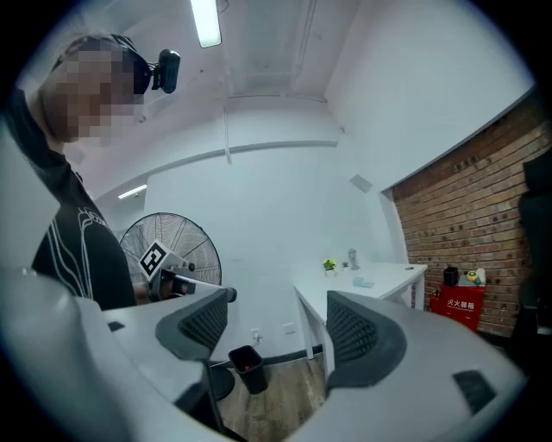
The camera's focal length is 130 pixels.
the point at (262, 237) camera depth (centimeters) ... 106.3
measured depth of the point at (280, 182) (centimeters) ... 118.1
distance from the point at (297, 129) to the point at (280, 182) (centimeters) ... 70.4
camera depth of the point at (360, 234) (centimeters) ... 116.0
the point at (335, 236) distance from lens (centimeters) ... 112.8
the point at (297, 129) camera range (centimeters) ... 128.1
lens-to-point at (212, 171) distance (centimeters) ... 113.8
